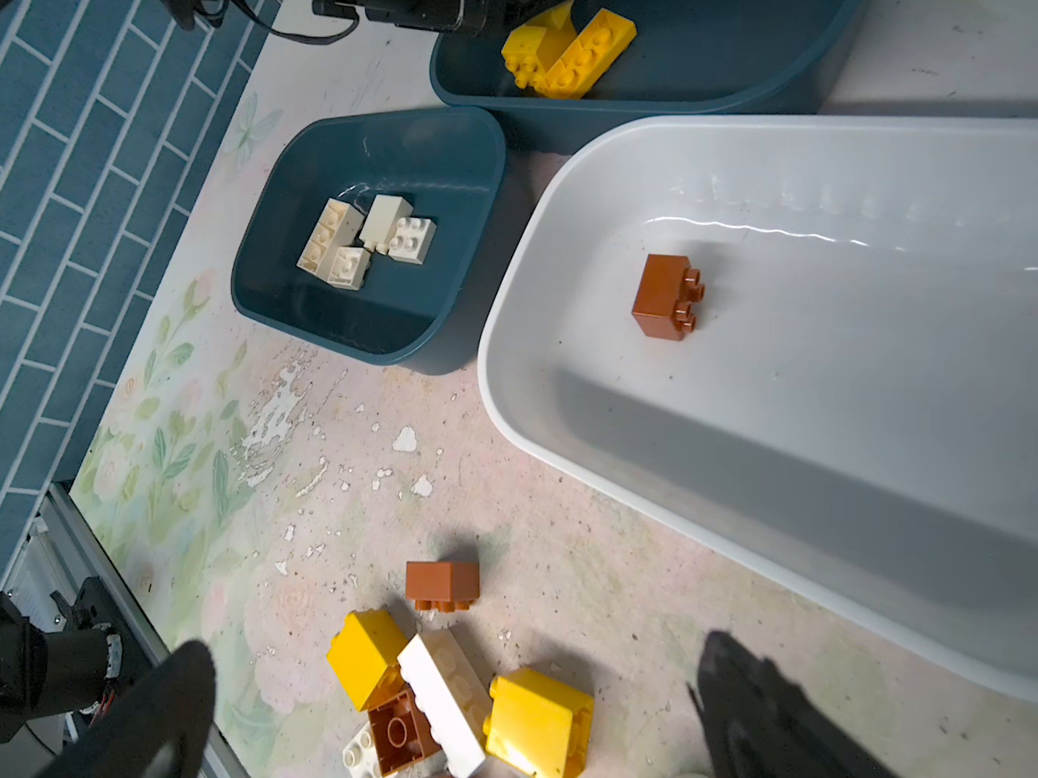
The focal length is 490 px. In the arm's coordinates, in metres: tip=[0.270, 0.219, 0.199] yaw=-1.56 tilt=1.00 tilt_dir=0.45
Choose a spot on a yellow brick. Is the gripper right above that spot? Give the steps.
Yellow brick: pixel (540, 722)
Spot straight below the gripper: (656, 623)
Offset right in the picture ≈ -0.050 m
Offset up in the picture ≈ -0.037 m
Picture right, in the arm's axes = (cos(yaw), sin(yaw)) = (cos(-1.56), sin(-1.56)) = (0.011, -1.000)
Picture up, in the arm's axes = (-sin(yaw), cos(yaw)) = (1.000, 0.011)
Move = offset right × picture right + offset up × picture up = -0.050 × (0.011, -1.000) + (-0.037) × (1.000, 0.011) = (-0.038, 0.050) m
Goal = tip + move = (0.270, 0.219) + (-0.038, 0.050) = (0.232, 0.269) m
Distance to move = √((-0.038)² + 0.050²) = 0.063 m
Lined up (within 0.02 m)? 0.063 ≥ 0.02, so no
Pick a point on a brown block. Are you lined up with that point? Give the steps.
Brown block: pixel (671, 287)
Spot straight below the gripper: (656, 623)
Offset right in the picture ≈ 0.039 m
Offset up in the picture ≈ 0.142 m
Picture right, in the arm's axes = (cos(yaw), sin(yaw)) = (cos(-1.56), sin(-1.56)) = (0.011, -1.000)
Picture up, in the arm's axes = (-sin(yaw), cos(yaw)) = (1.000, 0.011)
Move = offset right × picture right + offset up × picture up = 0.039 × (0.011, -1.000) + 0.142 × (1.000, 0.011) = (0.142, -0.037) m
Goal = tip + move = (0.270, 0.219) + (0.142, -0.037) = (0.412, 0.182) m
Distance to move = √(0.142² + (-0.037)²) = 0.147 m
Lined up (within 0.02 m)? 0.147 ≥ 0.02, so no
